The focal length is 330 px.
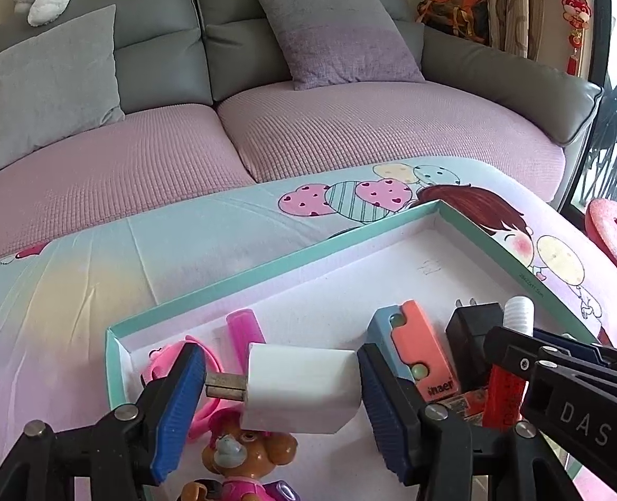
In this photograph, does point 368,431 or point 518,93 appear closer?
point 368,431

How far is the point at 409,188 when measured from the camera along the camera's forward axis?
1.130 feet

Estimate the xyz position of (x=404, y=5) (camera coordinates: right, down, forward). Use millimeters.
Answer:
(386, -928, 931)

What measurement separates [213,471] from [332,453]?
0.208 ft

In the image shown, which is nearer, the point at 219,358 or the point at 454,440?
the point at 454,440

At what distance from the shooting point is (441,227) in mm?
282

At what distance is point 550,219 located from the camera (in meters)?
0.31

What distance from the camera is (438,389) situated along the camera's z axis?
0.16 metres

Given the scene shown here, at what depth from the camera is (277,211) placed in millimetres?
316

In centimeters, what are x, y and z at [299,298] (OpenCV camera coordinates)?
(-0.6, 3.4, 23.0)

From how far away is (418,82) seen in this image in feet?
2.68

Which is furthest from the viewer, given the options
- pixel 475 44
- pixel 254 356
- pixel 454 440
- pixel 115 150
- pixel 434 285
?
pixel 475 44

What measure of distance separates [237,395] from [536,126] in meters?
0.91

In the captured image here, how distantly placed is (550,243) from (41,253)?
0.56m

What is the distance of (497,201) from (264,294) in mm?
284

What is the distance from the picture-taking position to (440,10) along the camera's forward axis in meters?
0.98

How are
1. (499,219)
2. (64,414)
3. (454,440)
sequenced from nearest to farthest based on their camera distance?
(454,440)
(64,414)
(499,219)

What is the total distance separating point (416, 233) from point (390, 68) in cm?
69.5

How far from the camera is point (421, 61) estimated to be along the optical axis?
95.6 cm

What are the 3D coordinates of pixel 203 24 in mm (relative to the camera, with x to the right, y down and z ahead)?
(-295, -688, 764)

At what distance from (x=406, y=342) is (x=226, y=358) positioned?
11.2cm

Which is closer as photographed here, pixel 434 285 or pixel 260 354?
pixel 260 354

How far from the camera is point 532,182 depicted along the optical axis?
59.1cm
